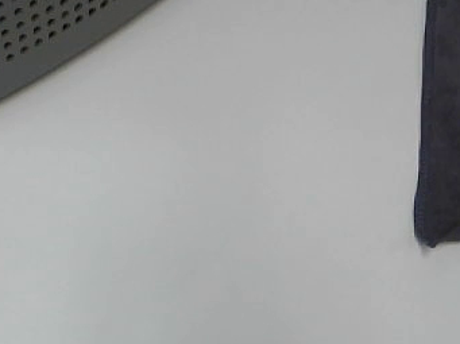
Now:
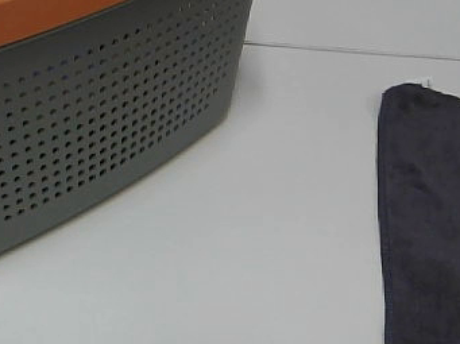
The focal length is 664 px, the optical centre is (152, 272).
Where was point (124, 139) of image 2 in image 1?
out of view
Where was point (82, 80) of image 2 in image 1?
out of view
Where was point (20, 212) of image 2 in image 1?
[10, 57]
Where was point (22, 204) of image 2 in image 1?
[11, 48]
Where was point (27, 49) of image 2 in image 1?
out of view
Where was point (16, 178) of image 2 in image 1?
[2, 18]
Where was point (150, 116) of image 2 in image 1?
out of view
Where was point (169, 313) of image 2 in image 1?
[179, 177]
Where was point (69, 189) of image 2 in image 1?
[65, 27]
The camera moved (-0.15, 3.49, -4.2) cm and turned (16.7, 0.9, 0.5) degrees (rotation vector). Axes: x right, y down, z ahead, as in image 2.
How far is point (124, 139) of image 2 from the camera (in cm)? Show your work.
Same point in image 1: out of view, so can't triangulate
Estimated depth ≈ 49.8 cm
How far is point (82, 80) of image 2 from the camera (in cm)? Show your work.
Same point in image 1: out of view, so can't triangulate
Estimated depth ≈ 42.5 cm
